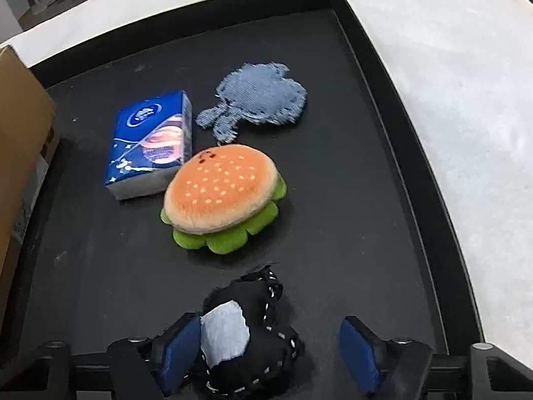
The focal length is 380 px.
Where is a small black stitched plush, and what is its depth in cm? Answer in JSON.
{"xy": [254, 347], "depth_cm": 12.1}
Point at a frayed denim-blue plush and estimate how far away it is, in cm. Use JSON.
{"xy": [257, 99], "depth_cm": 22.8}
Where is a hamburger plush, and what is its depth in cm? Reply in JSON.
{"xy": [221, 197], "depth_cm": 17.3}
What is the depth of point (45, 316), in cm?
18.8
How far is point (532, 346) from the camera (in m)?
0.134
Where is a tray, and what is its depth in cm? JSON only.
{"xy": [366, 151], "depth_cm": 21.2}
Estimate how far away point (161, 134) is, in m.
0.217
